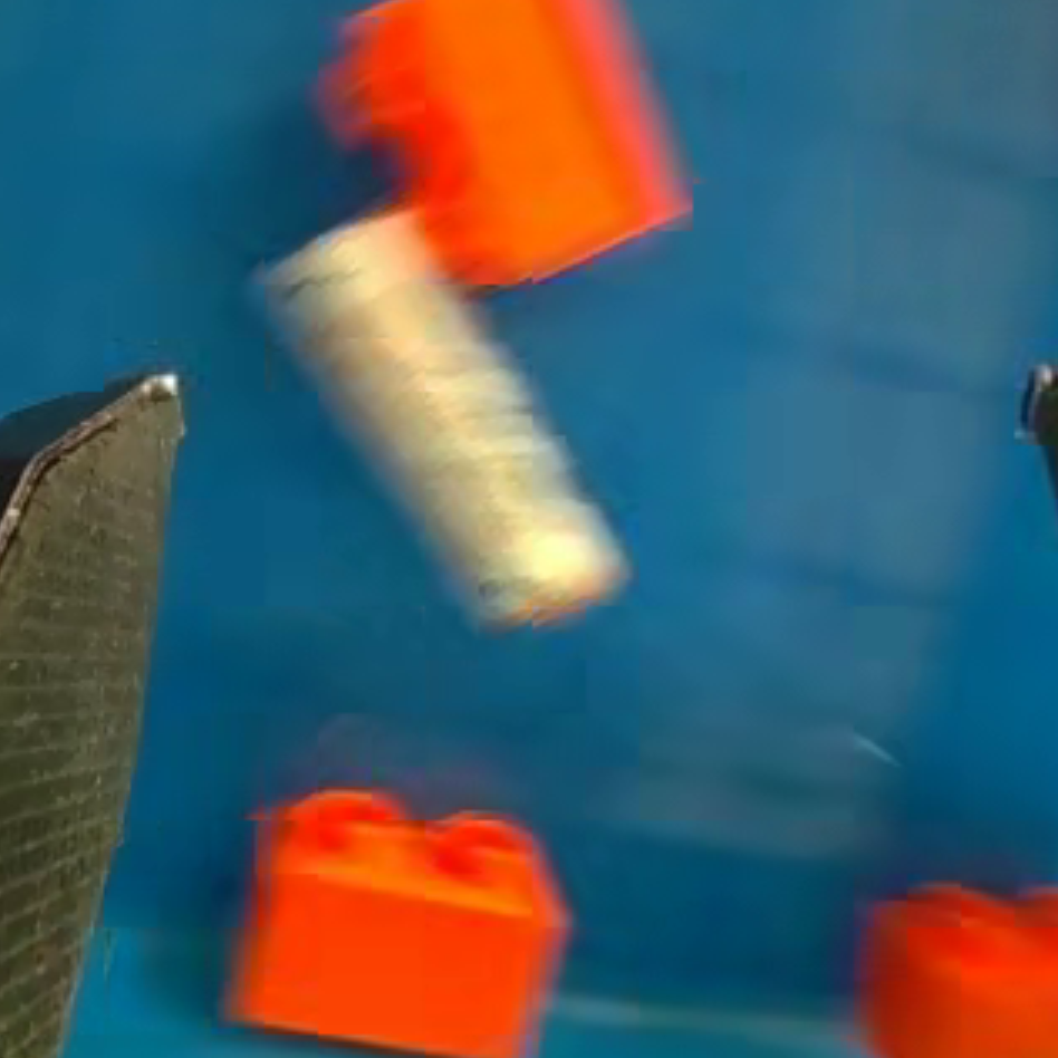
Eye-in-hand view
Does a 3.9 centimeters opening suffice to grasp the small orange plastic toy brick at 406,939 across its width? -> yes
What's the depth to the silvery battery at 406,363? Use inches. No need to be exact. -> Somewhere near 5 inches.
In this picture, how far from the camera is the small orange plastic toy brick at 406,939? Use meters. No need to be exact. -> 0.14 meters or so.
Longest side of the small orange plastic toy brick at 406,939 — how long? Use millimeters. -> About 33 millimeters.
